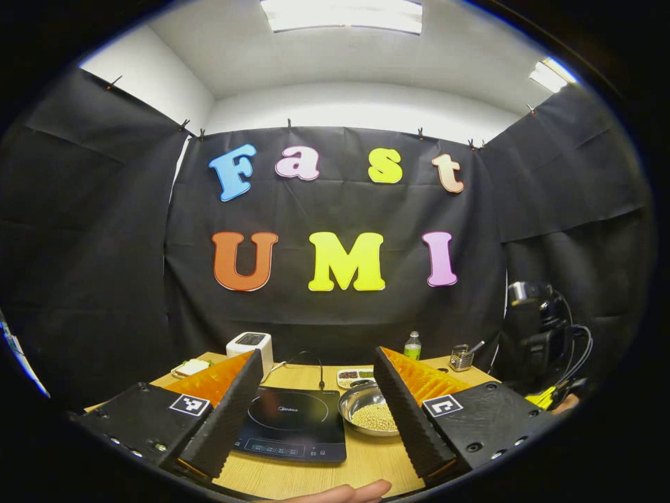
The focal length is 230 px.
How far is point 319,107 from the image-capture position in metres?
1.199

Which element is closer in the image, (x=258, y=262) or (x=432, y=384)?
(x=432, y=384)

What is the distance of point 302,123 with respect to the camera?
1119 millimetres

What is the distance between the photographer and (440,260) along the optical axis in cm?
98.0

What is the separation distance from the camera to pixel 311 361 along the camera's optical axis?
875mm

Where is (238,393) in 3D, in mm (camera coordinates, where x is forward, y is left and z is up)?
(84, 48, -82)

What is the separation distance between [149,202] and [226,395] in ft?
3.644

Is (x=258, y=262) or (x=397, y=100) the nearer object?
(x=258, y=262)

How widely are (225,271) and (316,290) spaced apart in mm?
425

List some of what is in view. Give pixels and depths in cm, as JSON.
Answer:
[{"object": "pot", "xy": [347, 407], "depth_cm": 38.5}]

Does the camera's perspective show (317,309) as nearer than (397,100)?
Yes

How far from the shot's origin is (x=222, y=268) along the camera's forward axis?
0.920 metres

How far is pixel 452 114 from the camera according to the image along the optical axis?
1.249 m

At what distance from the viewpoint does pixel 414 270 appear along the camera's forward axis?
0.983m

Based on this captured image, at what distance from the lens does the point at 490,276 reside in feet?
2.989

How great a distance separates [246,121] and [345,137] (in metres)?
0.702

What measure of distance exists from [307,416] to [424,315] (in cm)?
74.2

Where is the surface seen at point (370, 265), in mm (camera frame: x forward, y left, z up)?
(991, -159, -73)
